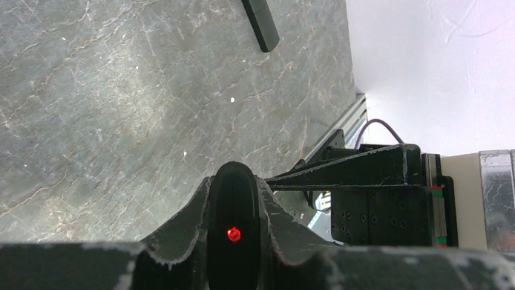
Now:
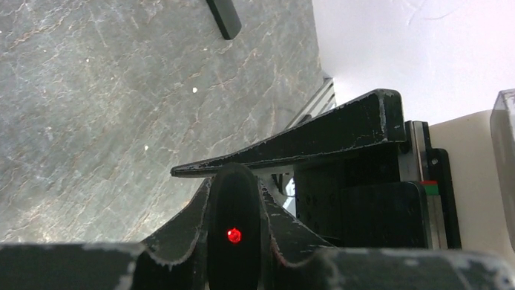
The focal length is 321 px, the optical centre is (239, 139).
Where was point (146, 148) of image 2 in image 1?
[185, 154]
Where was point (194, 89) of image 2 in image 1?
[232, 99]
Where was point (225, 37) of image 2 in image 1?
[263, 50]
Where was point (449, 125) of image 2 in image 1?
moved
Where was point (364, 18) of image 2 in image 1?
[401, 34]
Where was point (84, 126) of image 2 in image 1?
[131, 129]
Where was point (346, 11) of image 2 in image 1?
[382, 27]
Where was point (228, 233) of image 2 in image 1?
moved
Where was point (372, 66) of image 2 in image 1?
[407, 83]
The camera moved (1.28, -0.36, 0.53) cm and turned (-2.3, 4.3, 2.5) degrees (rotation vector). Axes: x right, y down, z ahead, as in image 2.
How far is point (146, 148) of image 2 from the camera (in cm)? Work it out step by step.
Match in image 1: (185, 154)
Lens distortion: small
With the camera's turn undone = (185, 154) rotated by (2.3, -4.3, -2.5) degrees = (160, 144)
Parallax in x = 160 - 146 = 14 px
Pixels from centre = 160 - 239 = -79 px
Depth = (focal length * move right - pixels from centre * move ahead) / parallax = (321 * 1.28 - (-79) * 0.53) / 14 = (410.88 - (-41.87)) / 14 = 452.75 / 14 = 32.3 cm
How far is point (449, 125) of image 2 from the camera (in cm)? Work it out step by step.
Match in image 1: it moved, so can't triangulate
Depth by eye: about 12.8 cm
